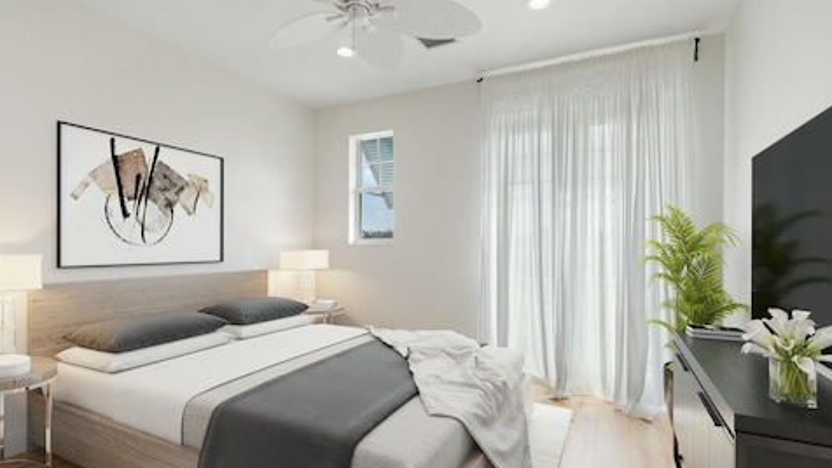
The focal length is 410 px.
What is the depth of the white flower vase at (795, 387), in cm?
128.1
